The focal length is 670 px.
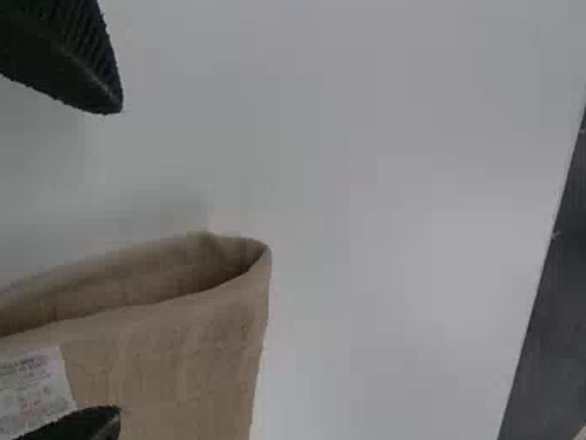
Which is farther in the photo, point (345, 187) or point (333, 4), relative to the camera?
point (345, 187)

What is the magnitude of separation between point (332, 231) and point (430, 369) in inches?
8.35

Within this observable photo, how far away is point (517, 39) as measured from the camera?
462 millimetres

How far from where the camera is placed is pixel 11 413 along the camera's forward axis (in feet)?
0.750

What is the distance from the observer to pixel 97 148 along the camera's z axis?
0.801 feet

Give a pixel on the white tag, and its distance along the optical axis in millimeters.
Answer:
(26, 394), 230 millimeters

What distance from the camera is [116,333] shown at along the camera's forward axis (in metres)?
0.249

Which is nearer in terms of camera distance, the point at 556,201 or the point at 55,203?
the point at 55,203

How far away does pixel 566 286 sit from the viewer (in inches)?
144.36

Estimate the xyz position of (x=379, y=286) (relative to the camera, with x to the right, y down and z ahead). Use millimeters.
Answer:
(56, 43, 423)

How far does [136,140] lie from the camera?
25.5cm

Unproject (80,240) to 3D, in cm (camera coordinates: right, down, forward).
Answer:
(-7.6, 0.8, 25.1)

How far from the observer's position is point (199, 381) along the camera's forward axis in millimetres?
293

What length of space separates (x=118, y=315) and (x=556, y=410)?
15.561 ft

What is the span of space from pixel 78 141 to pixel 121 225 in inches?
1.48

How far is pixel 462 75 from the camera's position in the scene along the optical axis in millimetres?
421

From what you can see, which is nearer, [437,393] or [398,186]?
[398,186]

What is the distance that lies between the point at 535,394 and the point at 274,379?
3.960 metres
